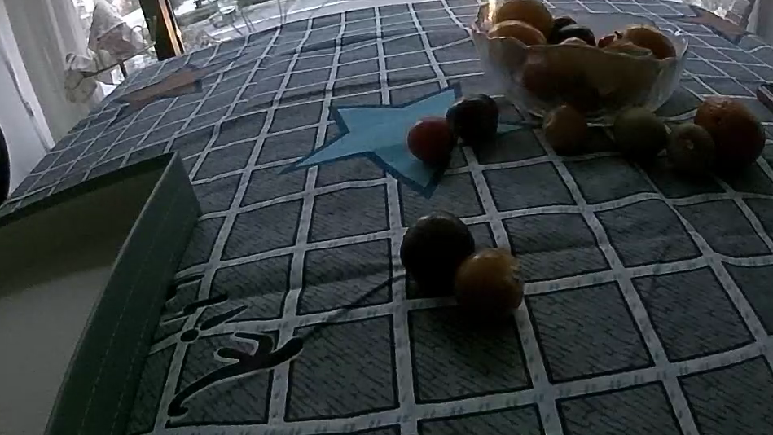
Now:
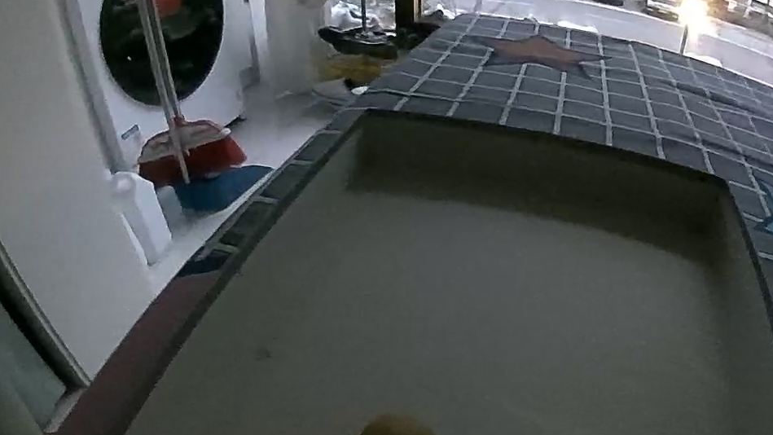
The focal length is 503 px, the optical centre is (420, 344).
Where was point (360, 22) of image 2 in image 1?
hidden
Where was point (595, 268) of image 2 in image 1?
[54, 318]
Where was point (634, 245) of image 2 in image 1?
[103, 273]
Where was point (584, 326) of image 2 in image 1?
[18, 386]
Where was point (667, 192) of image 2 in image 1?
[130, 199]
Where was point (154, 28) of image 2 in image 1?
out of view
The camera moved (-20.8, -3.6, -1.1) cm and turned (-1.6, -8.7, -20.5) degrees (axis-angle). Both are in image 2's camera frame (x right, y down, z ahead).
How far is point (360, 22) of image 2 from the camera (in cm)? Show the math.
Match in image 1: hidden, so can't triangulate
Estimated depth ~ 152.0 cm
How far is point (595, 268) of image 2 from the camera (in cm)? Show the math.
Match in image 1: (54, 318)
Lens distortion: too large to triangulate
Estimated depth ~ 22.4 cm
